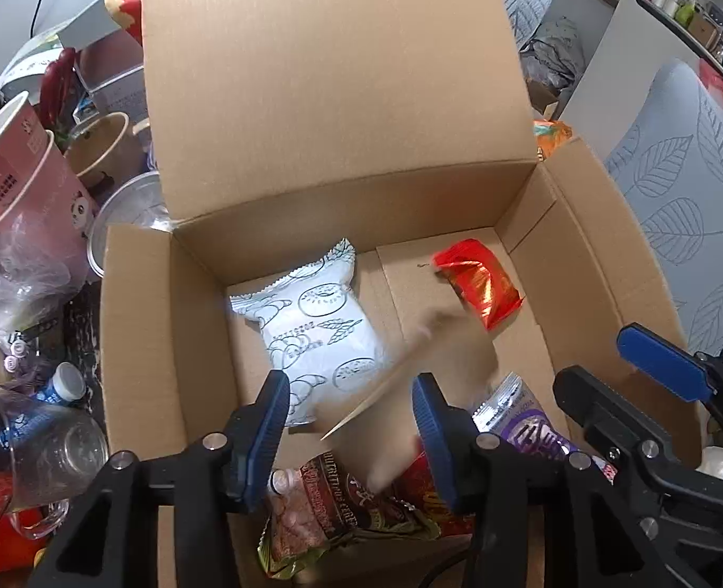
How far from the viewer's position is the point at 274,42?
0.126 metres

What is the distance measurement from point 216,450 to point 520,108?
0.757 ft

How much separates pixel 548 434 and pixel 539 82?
5.641 feet

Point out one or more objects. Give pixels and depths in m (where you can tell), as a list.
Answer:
- red foil packet (479, 283): 0.209 m
- clear glass (32, 445)
- white printed packet (312, 328): 0.176 m
- small bottle (64, 384)
- open cardboard box (349, 191): 0.171 m

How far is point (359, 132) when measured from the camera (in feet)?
0.506

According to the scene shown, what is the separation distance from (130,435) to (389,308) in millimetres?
177

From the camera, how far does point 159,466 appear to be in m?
0.066

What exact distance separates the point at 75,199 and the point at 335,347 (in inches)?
8.72

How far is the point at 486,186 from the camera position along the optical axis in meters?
0.197

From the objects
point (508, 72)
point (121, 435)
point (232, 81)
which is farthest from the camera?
point (508, 72)

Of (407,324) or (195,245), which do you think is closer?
(195,245)

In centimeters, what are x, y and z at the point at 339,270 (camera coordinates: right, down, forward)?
(-1.4, -1.4, 19.8)

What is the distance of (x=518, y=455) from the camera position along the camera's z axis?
0.070 meters

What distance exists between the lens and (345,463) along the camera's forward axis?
0.509 ft

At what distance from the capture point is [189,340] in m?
0.146

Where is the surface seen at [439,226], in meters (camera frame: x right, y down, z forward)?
(0.058, -0.050, 0.235)

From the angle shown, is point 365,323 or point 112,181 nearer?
point 365,323

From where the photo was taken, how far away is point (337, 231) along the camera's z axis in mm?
203
